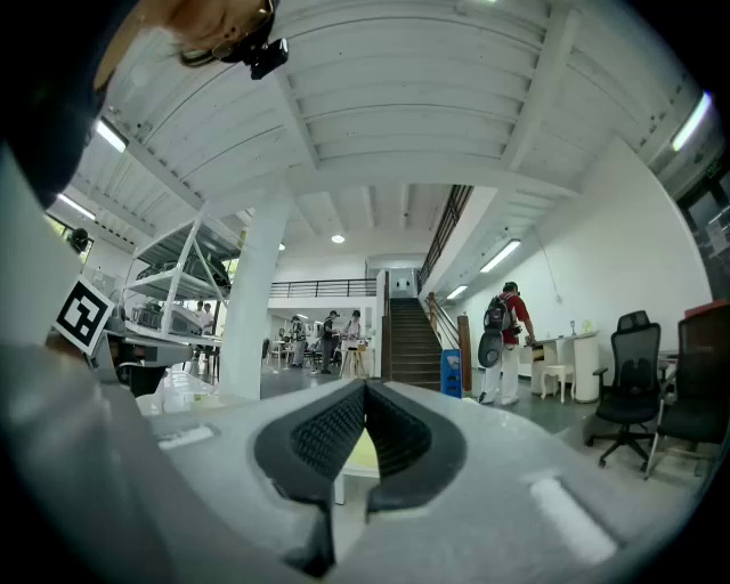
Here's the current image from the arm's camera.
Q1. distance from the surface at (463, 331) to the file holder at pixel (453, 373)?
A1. 236cm

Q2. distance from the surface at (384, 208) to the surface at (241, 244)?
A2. 671cm

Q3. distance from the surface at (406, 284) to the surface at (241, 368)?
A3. 781cm

